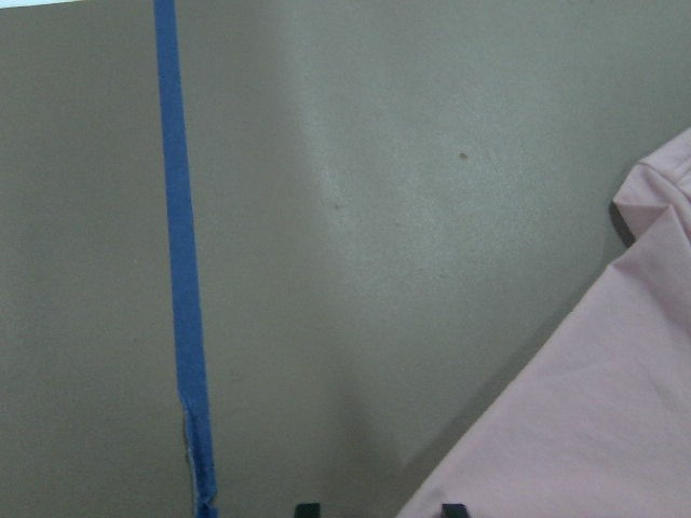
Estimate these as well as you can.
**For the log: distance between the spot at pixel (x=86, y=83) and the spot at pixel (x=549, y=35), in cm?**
22.2 cm

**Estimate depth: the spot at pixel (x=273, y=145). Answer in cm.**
21.7 cm

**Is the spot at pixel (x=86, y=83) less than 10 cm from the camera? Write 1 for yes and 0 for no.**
0

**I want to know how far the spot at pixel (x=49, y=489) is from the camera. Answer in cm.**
16.2 cm

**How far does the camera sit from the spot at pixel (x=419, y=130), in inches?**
8.8 in

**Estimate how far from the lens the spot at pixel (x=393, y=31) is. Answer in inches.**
9.7 in

